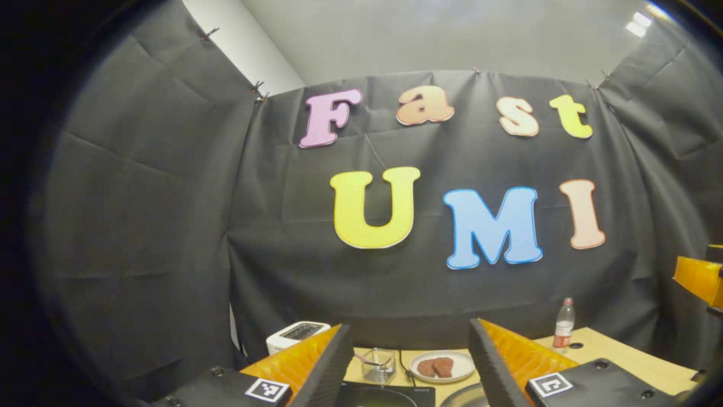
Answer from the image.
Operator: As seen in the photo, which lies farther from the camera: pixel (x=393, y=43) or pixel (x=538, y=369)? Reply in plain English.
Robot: It's pixel (x=393, y=43).
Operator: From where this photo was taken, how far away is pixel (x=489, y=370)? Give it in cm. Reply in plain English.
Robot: About 7.8 cm from the camera.
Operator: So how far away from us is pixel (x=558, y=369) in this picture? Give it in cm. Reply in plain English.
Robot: It's roughly 5.3 cm from the lens.
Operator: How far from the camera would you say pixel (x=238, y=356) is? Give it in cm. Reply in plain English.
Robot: Close to 79.3 cm.
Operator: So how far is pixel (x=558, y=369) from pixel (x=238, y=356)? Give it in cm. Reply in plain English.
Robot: 120.7 cm
